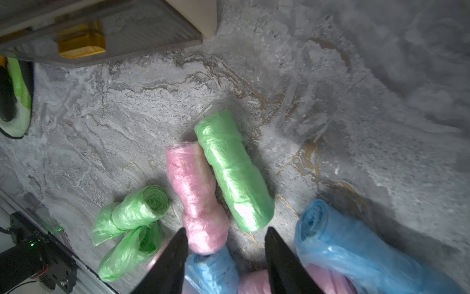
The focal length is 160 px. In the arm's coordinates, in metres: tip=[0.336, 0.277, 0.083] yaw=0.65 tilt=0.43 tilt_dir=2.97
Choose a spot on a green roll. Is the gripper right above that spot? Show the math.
Green roll: pixel (234, 170)
Spot straight below the gripper: (244, 201)
Offset right in the picture ≈ -0.009 m
Offset up in the picture ≈ 0.023 m
Picture right, in the arm's axes = (cos(yaw), sin(yaw)) = (cos(0.65), sin(0.65)) = (0.796, 0.605)
Picture up, in the arm's axes = (-sin(yaw), cos(yaw)) = (-0.605, 0.796)
Move = offset right * picture right + offset up * picture up = -0.009 * (0.796, 0.605) + 0.023 * (-0.605, 0.796) = (-0.021, 0.013) m
New position = tip + move = (0.336, 0.277) + (-0.021, 0.013) = (0.315, 0.290) m
Distance to move = sqrt((-0.021)^2 + 0.013^2) = 0.025 m
Lined up (within 0.02 m)? 0.025 >= 0.02, so no
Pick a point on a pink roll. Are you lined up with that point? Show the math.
Pink roll: pixel (198, 198)
Spot straight below the gripper: (244, 201)
Offset right in the picture ≈ -0.045 m
Offset up in the picture ≈ -0.007 m
Picture right, in the arm's axes = (cos(yaw), sin(yaw)) = (cos(0.65), sin(0.65)) = (0.796, 0.605)
Picture up, in the arm's axes = (-sin(yaw), cos(yaw)) = (-0.605, 0.796)
Move = offset right * picture right + offset up * picture up = -0.045 * (0.796, 0.605) + (-0.007) * (-0.605, 0.796) = (-0.032, -0.033) m
New position = tip + move = (0.336, 0.277) + (-0.032, -0.033) = (0.304, 0.244) m
Distance to move = sqrt((-0.032)^2 + (-0.033)^2) = 0.046 m
Lined up (within 0.02 m)? 0.046 >= 0.02, so no
